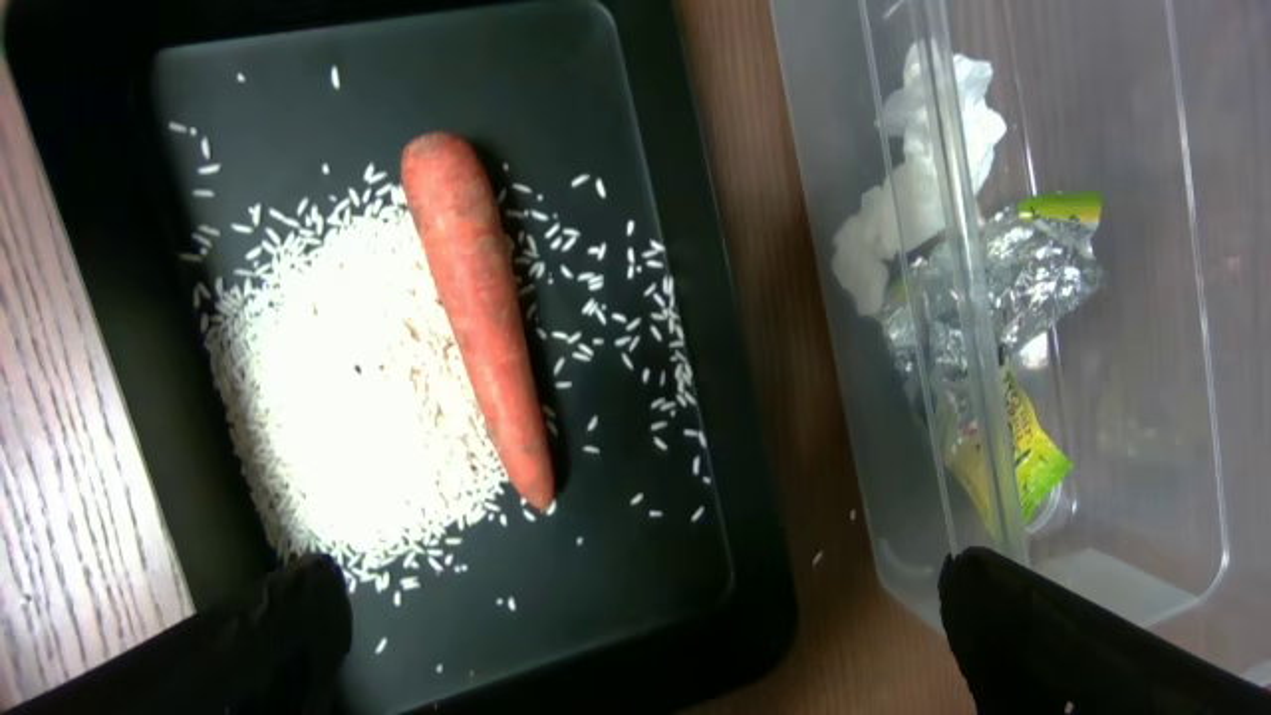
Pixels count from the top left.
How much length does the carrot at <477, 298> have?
Best guess, 0.137 m.
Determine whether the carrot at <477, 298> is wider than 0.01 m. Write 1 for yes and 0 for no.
1
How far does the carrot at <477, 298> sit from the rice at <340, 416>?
0.068 m
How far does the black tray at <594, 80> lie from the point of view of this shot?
Depth: 0.245 m.
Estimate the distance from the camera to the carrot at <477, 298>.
About 0.218 m.
